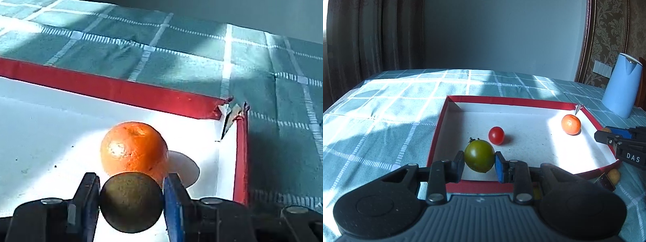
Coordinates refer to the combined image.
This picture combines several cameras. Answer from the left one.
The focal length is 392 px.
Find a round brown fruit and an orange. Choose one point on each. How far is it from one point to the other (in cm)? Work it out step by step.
Round brown fruit: pixel (132, 203), depth ~ 12.5 cm
Orange: pixel (134, 151), depth ~ 23.5 cm
Difference in the image plane ~ 0.1 cm
Depth difference = 23.5 - 12.5 = 11.0 cm
Total distance = sqrt(difference in the image plane**2 + depth difference**2) = sqrt(0.1**2 + 11.0**2) = 11.0 cm
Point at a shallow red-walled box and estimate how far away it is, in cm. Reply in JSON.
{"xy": [51, 70], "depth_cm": 31.5}
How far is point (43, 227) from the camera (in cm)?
8.1
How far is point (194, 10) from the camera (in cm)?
112.8
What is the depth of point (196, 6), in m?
1.121
